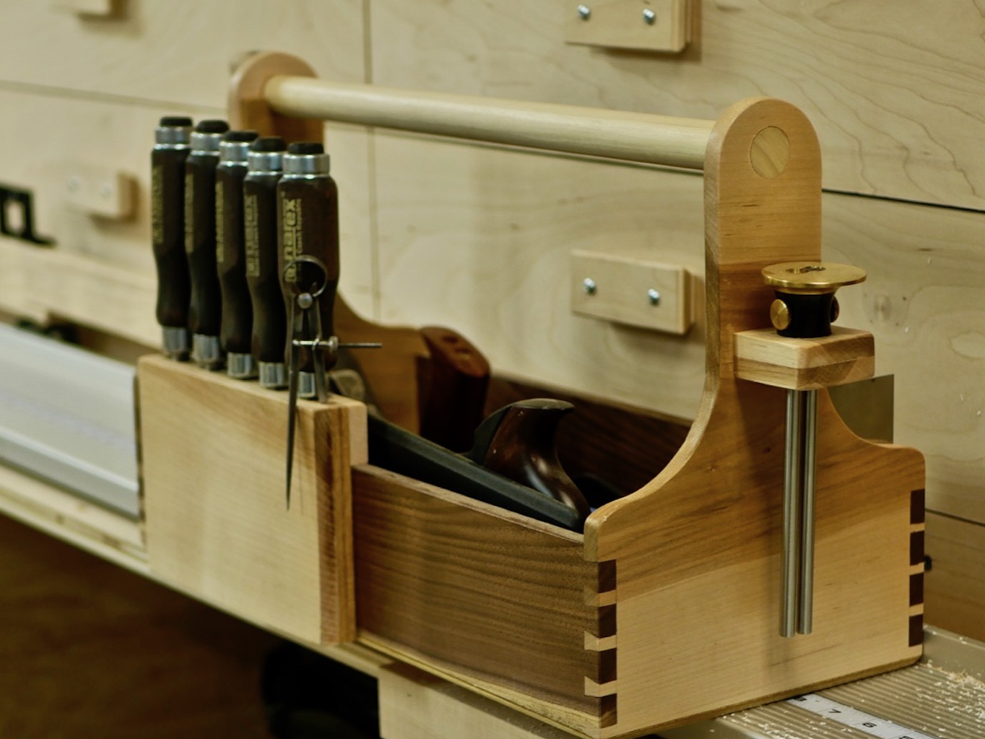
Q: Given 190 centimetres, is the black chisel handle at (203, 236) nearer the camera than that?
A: Yes
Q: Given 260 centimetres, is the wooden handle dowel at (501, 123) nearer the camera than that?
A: Yes
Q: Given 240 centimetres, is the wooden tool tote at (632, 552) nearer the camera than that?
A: Yes
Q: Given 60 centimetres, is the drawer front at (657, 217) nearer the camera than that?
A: No
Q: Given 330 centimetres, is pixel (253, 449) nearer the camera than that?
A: Yes
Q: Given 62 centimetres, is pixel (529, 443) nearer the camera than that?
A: No
